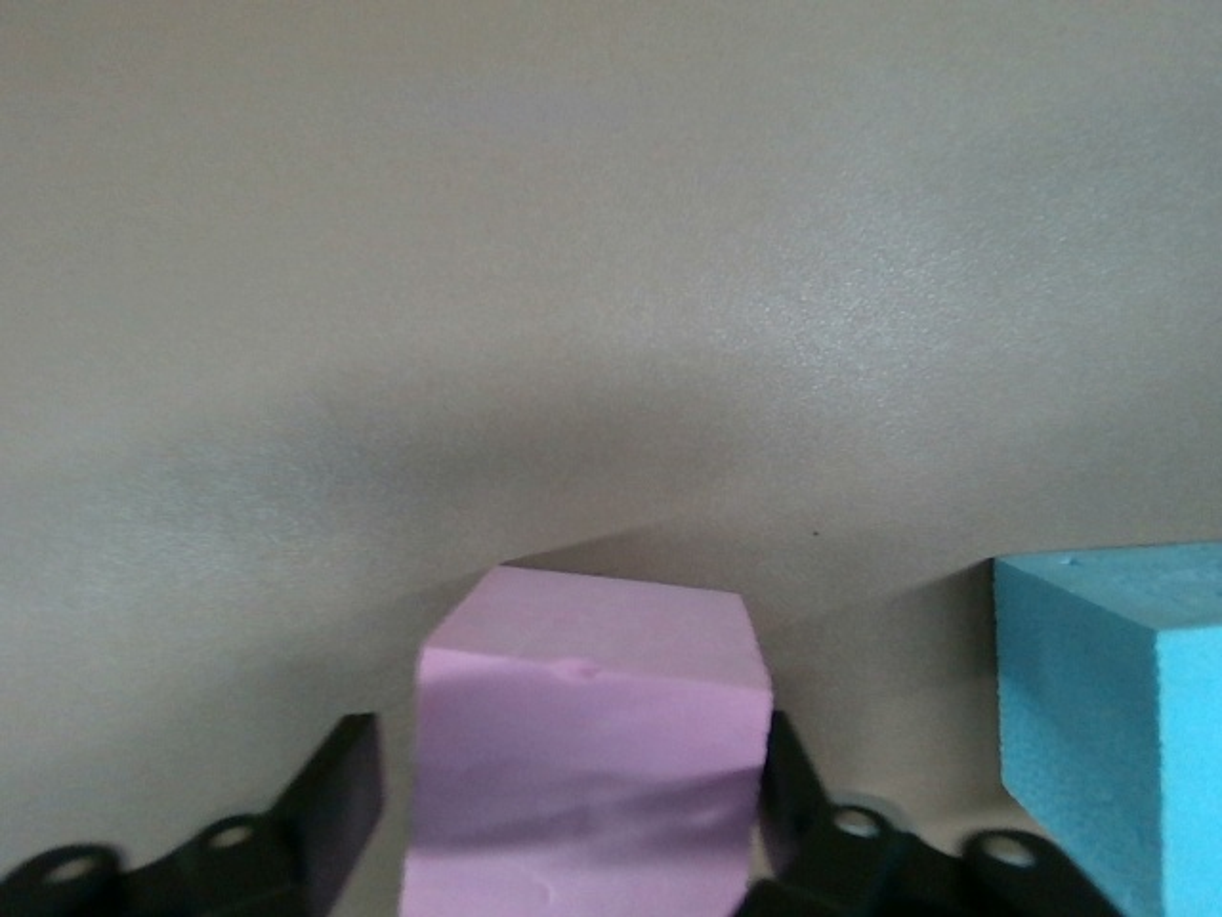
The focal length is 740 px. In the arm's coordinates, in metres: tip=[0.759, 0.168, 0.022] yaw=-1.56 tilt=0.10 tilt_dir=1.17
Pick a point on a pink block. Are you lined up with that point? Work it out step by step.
Pink block: at (592, 725)
Spot straight below the gripper: (566, 730)
Gap right in the picture: about 0.009 m
Gap up in the picture: about 0.017 m
Picture right, in the arm's axes = (cos(yaw), sin(yaw)) = (cos(-1.56), sin(-1.56)) = (0.011, -1.000)
Picture up, in the arm's axes = (-sin(yaw), cos(yaw)) = (1.000, 0.011)
Move = gap right * picture right + gap up * picture up = 0.009 * (0.011, -1.000) + 0.017 * (1.000, 0.011) = (0.017, -0.009) m
Target = tip + move = (0.759, 0.168) + (0.017, -0.009) = (0.776, 0.159) m
Length of the move = sqrt(0.017^2 + (-0.009)^2) = 0.019 m
Lined up (within 0.02 m)? 0.019 < 0.02, so yes
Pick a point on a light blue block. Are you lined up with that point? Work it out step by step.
Light blue block: at (1110, 635)
Spot straight below the gripper: (566, 730)
Gap right in the picture: about 0.103 m
Gap up in the picture: about 0.028 m
Picture right, in the arm's axes = (cos(yaw), sin(yaw)) = (cos(-1.56), sin(-1.56)) = (0.011, -1.000)
Picture up, in the arm's axes = (-sin(yaw), cos(yaw)) = (1.000, 0.011)
Move = gap right * picture right + gap up * picture up = 0.103 * (0.011, -1.000) + 0.028 * (1.000, 0.011) = (0.029, -0.103) m
Target = tip + move = (0.759, 0.168) + (0.029, -0.103) = (0.788, 0.065) m
Length of the move = sqrt(0.029^2 + (-0.103)^2) = 0.107 m
Lined up (within 0.02 m)? 0.107 >= 0.02, so no
